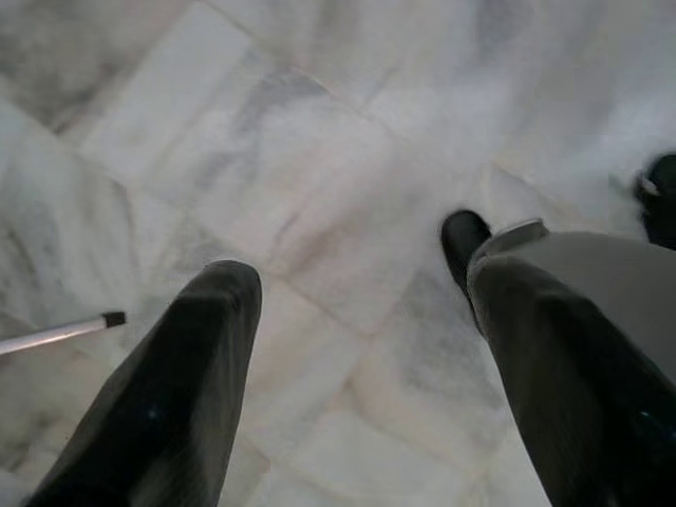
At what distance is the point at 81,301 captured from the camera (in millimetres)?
788

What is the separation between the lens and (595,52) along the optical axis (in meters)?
0.586

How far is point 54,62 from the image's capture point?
2.628 feet

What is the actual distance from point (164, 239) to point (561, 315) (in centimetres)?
74.3

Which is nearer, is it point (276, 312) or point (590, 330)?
point (590, 330)

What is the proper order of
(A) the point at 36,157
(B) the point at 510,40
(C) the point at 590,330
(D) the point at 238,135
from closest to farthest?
(C) the point at 590,330
(B) the point at 510,40
(D) the point at 238,135
(A) the point at 36,157

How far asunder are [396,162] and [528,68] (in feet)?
0.736

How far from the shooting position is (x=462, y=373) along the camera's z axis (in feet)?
2.184

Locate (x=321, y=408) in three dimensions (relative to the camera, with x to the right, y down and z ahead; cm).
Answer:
(-3.3, 25.4, 71.2)

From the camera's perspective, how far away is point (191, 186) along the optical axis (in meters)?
0.710

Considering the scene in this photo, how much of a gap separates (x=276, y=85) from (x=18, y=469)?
932 mm

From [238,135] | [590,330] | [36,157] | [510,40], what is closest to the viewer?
[590,330]

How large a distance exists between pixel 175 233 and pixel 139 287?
4.82 inches

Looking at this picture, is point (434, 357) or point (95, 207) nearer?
point (434, 357)

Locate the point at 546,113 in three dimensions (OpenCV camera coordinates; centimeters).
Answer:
(29.1, -20.0, 60.6)

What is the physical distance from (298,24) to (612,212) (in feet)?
1.763

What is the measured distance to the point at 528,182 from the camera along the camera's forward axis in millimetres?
620

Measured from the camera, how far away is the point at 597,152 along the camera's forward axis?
601 millimetres

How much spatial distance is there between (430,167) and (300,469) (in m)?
0.544

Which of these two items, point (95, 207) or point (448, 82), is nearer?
point (448, 82)

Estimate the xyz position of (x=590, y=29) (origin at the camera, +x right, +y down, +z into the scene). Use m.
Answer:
(0.342, -0.309, 0.584)

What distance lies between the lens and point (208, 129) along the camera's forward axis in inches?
27.29

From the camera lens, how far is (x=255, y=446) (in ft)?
2.435
